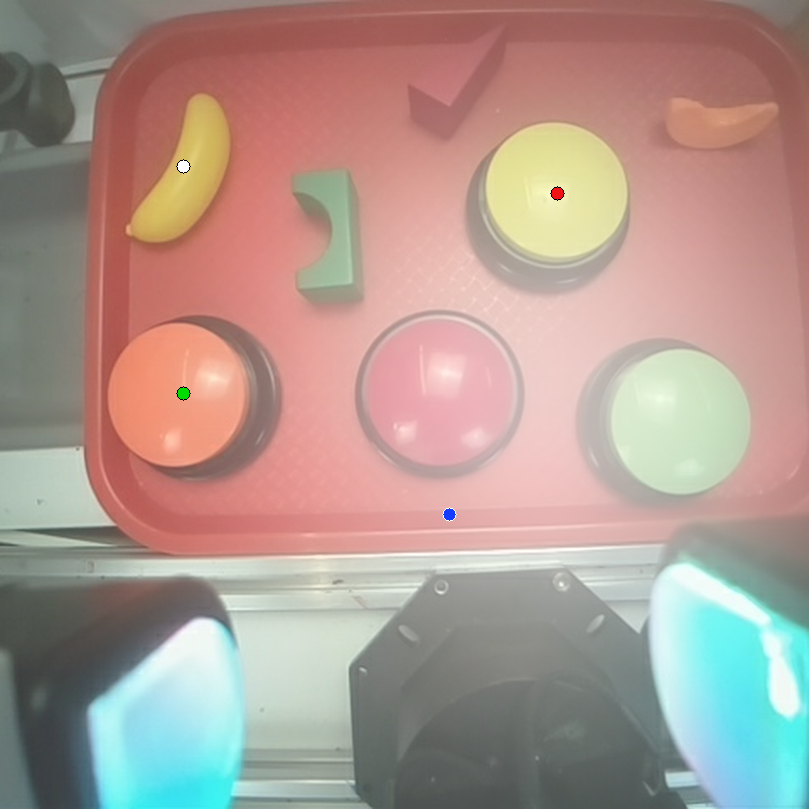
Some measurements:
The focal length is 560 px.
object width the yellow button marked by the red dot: 7.7 cm.
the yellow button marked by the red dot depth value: 28.0 cm.
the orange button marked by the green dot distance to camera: 27.4 cm.
